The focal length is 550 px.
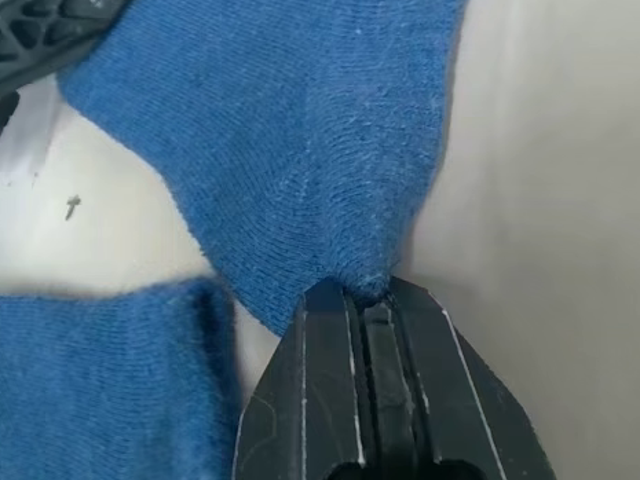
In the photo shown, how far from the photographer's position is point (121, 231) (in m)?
0.15

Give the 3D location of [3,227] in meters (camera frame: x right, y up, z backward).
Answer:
(-0.116, 0.004, -0.194)

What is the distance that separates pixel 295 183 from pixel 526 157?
0.04 m

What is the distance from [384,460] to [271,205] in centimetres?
5.9

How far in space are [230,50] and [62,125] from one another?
0.09 metres

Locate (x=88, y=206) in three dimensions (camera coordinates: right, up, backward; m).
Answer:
(-0.072, 0.010, -0.165)

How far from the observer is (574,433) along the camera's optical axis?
0.08 m

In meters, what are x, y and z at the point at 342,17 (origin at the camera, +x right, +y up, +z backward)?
(0.005, 0.047, -0.114)

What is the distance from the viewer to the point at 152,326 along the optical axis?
0.11 m

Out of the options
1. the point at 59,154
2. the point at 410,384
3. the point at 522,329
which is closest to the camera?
the point at 410,384

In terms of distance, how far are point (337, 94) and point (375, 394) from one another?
2.46 inches

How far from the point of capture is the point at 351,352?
0.07 meters

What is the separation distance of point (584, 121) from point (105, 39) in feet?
0.43

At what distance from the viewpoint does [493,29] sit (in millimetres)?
104

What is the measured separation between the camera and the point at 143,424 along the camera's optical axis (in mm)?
108

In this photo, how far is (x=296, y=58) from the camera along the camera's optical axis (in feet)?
0.39

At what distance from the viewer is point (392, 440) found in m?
0.06

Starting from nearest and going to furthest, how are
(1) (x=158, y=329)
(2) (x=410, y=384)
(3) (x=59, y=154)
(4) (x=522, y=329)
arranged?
(2) (x=410, y=384) → (4) (x=522, y=329) → (1) (x=158, y=329) → (3) (x=59, y=154)

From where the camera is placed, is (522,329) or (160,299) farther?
(160,299)

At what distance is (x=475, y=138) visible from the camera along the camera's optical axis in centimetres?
10.0

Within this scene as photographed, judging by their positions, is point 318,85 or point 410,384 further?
point 318,85

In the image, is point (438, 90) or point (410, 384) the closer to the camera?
point (410, 384)

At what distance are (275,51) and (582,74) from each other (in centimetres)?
6.4
